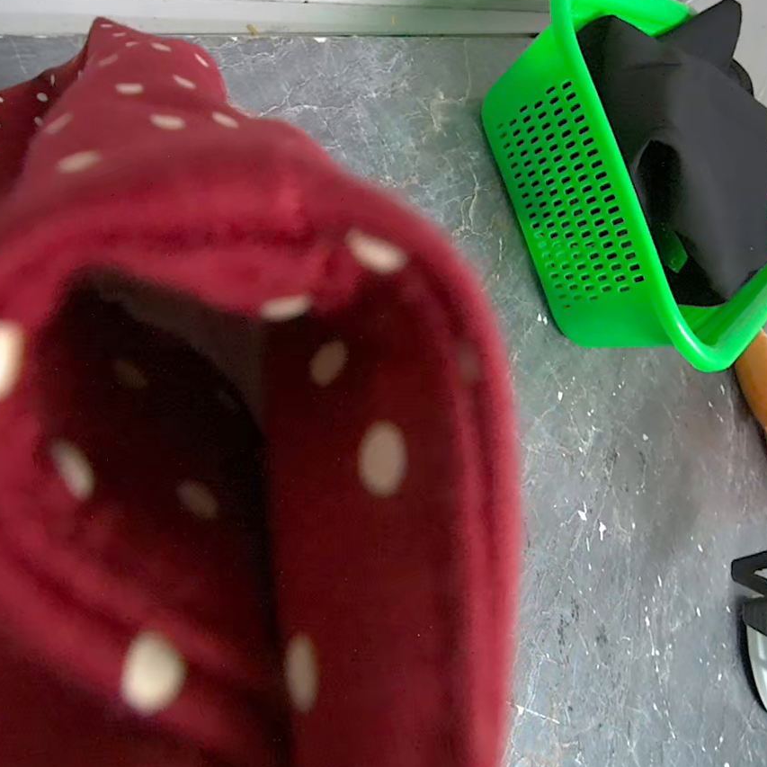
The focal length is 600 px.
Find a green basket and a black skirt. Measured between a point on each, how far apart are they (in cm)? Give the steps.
Green basket: pixel (554, 186), depth ~ 40.5 cm
Black skirt: pixel (696, 159), depth ~ 38.9 cm
Offset in the image plane ~ 8.7 cm
Depth offset = 40.5 - 38.9 = 1.6 cm
Total distance = sqrt(offset in the image plane**2 + depth offset**2) = sqrt(8.7**2 + 1.6**2) = 8.8 cm
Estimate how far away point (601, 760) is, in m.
0.348
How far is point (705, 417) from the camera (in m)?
0.572
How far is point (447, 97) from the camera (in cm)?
42.8
